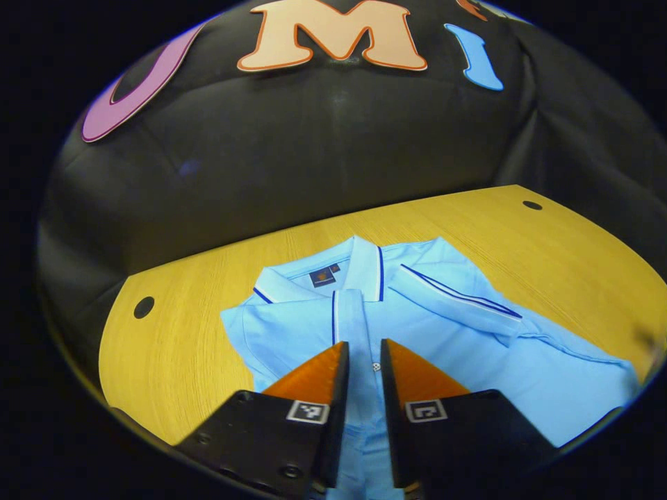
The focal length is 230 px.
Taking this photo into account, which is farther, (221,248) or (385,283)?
(221,248)

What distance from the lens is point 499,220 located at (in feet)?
1.042

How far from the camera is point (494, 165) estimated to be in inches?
16.51

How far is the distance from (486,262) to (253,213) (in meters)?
0.370

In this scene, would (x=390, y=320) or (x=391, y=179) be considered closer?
(x=390, y=320)

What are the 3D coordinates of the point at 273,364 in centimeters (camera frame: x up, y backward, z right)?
(-11.2, -16.5, -5.6)

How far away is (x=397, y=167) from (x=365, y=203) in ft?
0.328

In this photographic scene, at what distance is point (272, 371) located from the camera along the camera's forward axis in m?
0.158

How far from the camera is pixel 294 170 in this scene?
13.28 inches

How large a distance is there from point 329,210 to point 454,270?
0.843 ft

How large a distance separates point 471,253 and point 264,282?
0.919 ft

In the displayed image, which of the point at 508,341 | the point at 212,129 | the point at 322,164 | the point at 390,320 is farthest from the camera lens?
the point at 322,164

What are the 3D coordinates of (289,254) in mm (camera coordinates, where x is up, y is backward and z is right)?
(-7, -324, -66)

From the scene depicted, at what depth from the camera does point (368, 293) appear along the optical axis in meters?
0.233

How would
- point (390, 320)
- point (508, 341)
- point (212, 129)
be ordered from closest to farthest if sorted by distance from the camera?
point (508, 341) < point (390, 320) < point (212, 129)

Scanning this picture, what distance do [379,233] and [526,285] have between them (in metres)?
0.230

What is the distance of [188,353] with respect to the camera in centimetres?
18.7

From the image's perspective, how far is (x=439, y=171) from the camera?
40.7 cm

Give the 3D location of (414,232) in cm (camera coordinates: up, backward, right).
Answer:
(3.0, -32.1, 12.2)

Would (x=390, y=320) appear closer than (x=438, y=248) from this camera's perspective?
Yes

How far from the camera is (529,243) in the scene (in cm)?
25.0

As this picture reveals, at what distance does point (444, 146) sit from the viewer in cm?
37.0

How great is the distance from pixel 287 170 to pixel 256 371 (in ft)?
1.038
